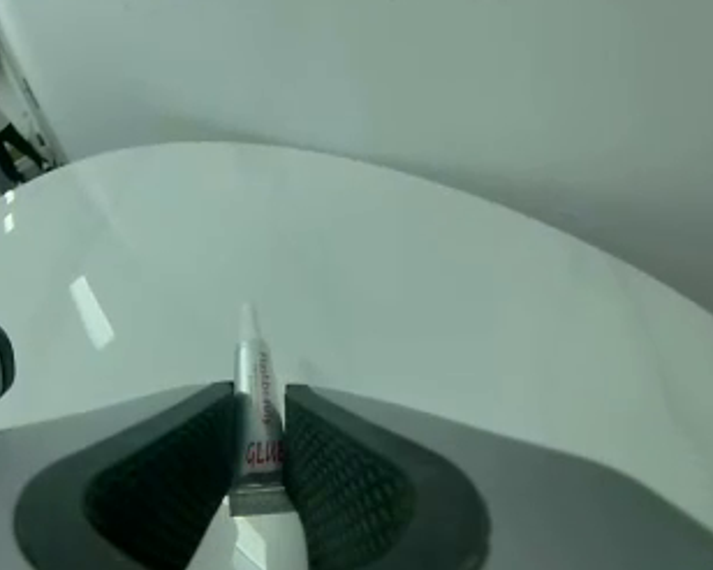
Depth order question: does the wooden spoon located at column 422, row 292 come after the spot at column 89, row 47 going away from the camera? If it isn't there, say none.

none

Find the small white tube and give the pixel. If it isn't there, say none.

column 258, row 427

